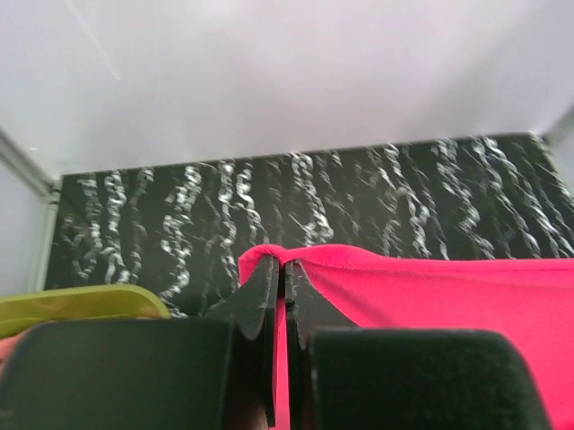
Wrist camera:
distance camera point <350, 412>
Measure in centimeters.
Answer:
about 2.9 cm
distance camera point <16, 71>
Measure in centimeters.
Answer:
about 51.1 cm
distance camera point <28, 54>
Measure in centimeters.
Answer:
about 49.3 cm
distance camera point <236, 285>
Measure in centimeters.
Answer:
about 63.5 cm
